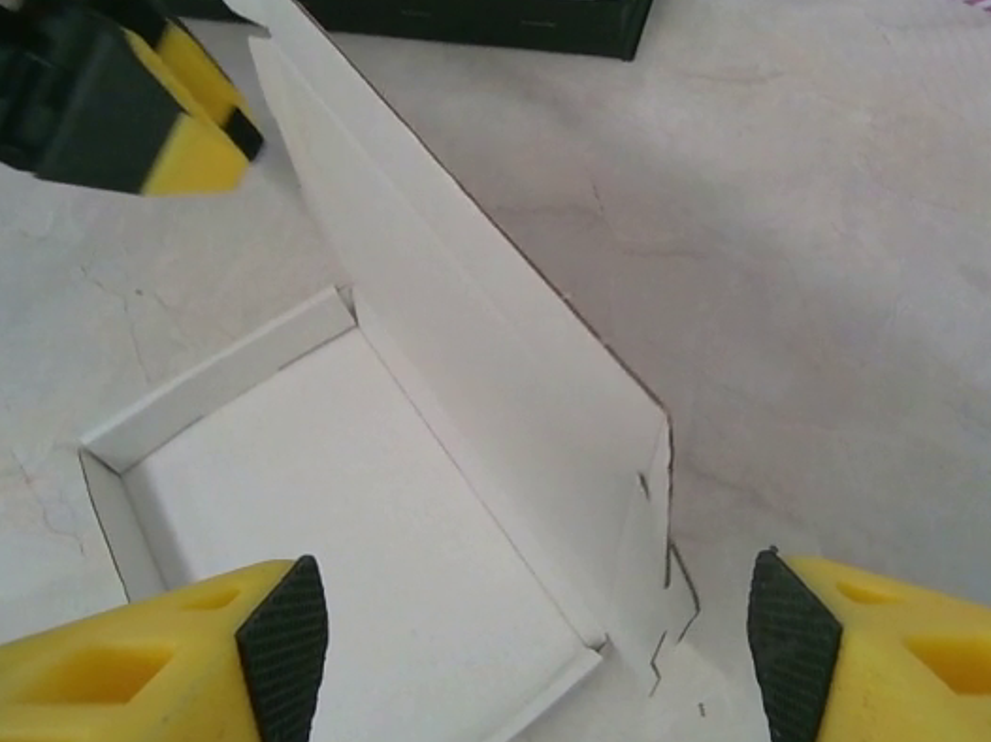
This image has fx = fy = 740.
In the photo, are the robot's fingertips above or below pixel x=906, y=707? above
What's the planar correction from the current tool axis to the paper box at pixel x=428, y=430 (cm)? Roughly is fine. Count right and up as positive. -5, -12
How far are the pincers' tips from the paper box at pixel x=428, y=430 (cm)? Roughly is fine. 24
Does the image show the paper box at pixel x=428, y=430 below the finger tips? no
